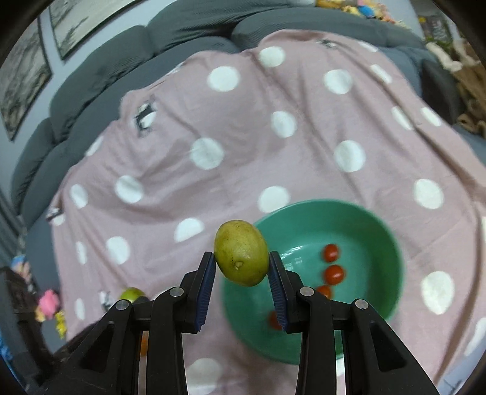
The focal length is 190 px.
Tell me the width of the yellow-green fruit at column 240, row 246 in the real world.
~3.2 centimeters
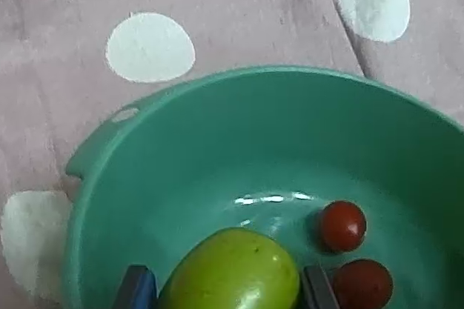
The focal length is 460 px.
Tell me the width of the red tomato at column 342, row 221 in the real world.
~2.5 centimeters
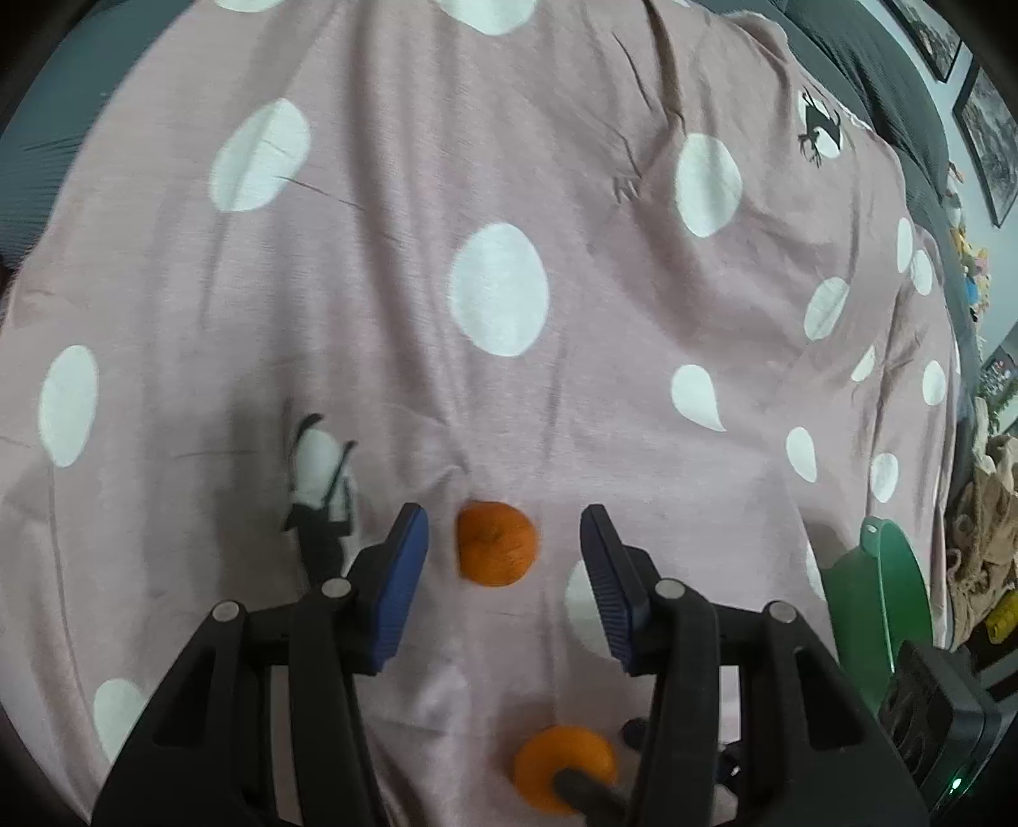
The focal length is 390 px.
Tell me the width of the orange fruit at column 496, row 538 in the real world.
~3.7 centimeters
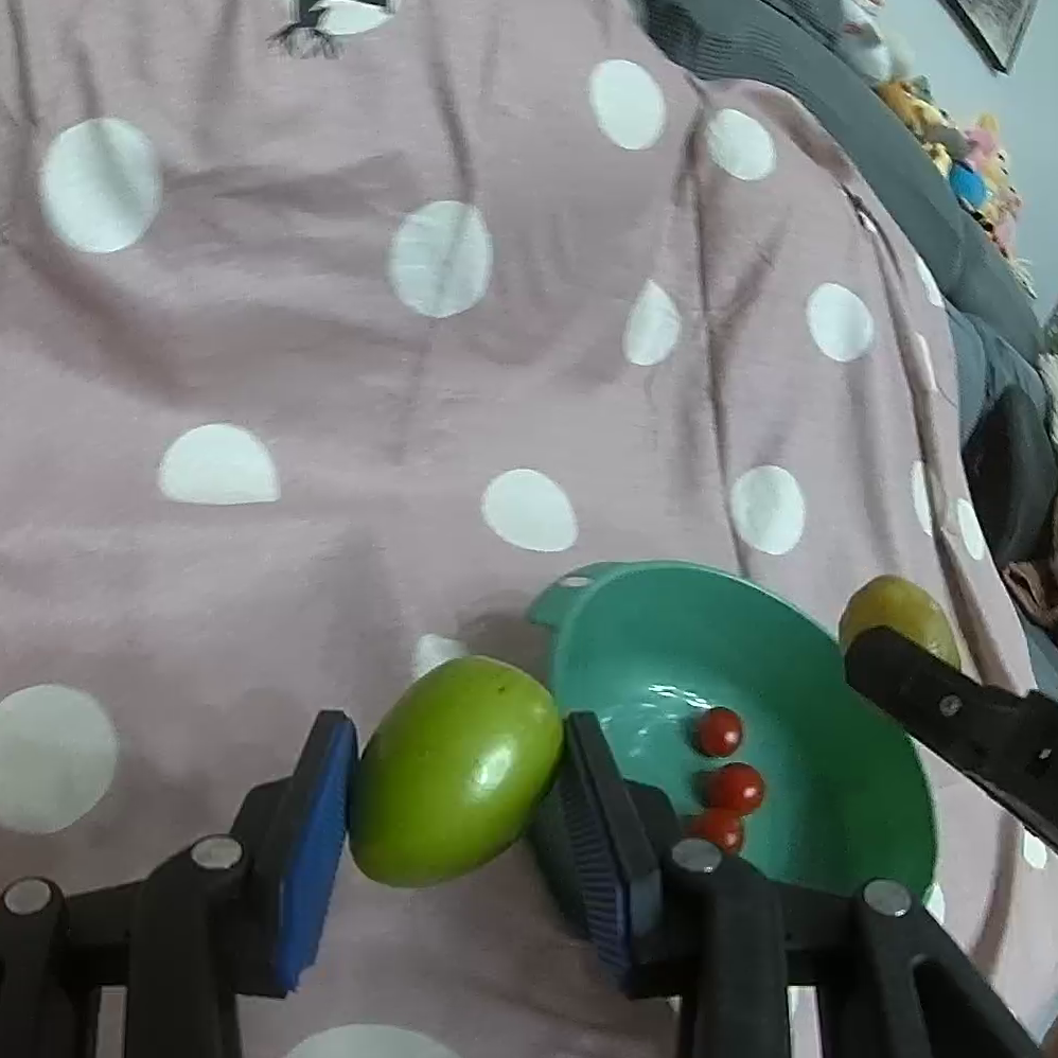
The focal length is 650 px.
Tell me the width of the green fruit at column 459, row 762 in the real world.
~2.9 centimeters
